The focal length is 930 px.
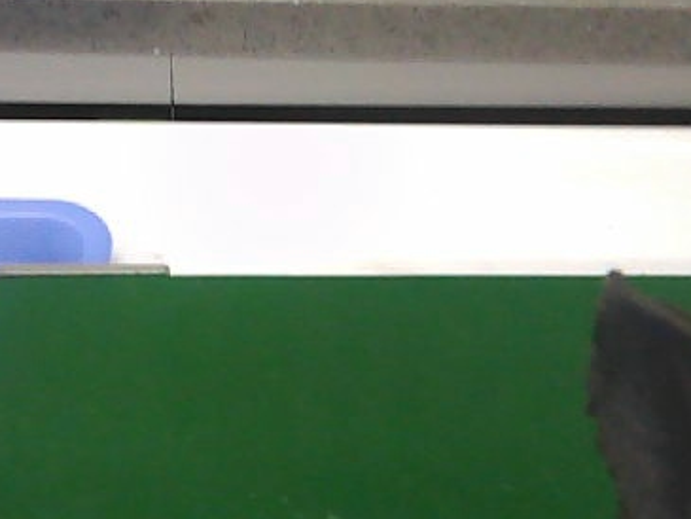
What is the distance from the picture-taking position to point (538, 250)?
51.8 cm

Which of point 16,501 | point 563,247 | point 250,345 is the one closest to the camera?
point 16,501

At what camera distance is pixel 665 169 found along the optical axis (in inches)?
22.49

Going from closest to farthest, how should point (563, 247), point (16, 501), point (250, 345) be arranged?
point (16, 501), point (250, 345), point (563, 247)

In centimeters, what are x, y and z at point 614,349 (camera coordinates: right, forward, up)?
(2.8, 10.2, -0.9)

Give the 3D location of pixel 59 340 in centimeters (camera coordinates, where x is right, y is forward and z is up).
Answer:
(-11.4, 37.0, -3.2)

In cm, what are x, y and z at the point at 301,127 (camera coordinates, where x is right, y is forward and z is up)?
(-2.7, 57.6, 8.2)

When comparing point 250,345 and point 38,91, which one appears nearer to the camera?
point 250,345

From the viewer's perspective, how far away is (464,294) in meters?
0.407

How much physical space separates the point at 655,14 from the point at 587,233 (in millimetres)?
133

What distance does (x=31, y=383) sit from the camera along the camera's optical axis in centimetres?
35.6

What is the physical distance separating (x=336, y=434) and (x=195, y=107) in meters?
0.285

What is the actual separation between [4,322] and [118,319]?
46 millimetres

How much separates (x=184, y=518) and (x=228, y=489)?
0.018 metres

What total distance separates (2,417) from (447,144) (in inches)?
12.82

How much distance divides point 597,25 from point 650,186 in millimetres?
99

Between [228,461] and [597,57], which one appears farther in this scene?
[597,57]

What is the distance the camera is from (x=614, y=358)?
0.333 ft

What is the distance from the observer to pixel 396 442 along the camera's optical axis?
35.8cm

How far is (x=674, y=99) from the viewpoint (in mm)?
597

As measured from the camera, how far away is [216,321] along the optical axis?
1.259 ft

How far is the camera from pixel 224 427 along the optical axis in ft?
1.157

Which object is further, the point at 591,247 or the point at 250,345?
the point at 591,247
